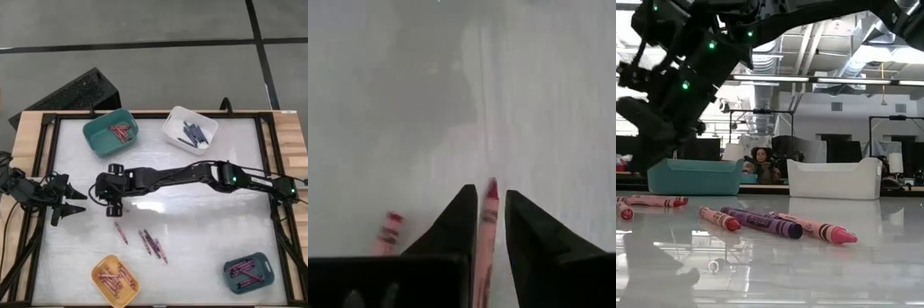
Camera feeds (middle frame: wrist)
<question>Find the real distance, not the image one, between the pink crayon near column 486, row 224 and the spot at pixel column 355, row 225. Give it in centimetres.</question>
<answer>Approximately 9.4 cm.</answer>
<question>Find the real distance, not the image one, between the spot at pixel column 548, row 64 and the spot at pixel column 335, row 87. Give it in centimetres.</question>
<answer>Approximately 18.9 cm.</answer>
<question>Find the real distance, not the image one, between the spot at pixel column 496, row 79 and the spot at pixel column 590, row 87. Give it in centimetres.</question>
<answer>Approximately 8.7 cm.</answer>
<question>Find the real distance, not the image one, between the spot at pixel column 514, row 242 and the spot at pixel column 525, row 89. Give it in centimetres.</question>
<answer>Approximately 18.7 cm.</answer>
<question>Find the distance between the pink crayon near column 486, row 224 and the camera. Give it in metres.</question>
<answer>I'd say 0.207 m.</answer>
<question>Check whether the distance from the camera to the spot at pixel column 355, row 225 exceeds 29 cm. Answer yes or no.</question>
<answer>no</answer>
